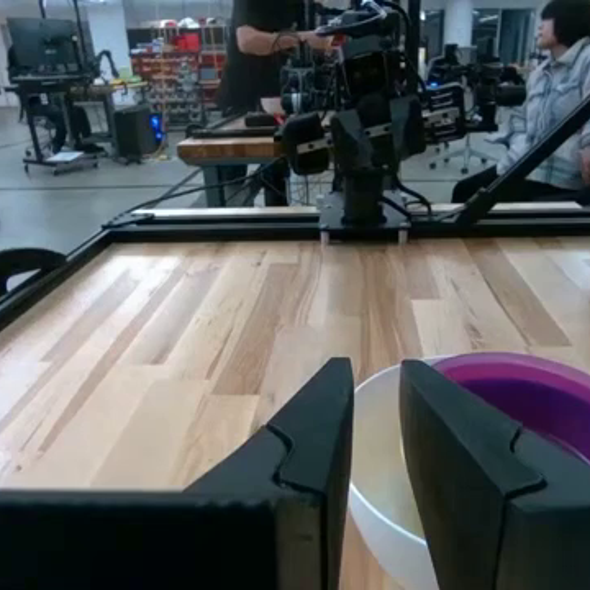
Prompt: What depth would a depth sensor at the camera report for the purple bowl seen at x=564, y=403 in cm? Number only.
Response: 30.0

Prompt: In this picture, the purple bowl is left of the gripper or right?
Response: right

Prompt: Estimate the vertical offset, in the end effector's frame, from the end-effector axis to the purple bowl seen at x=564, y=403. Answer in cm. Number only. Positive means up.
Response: -10.2

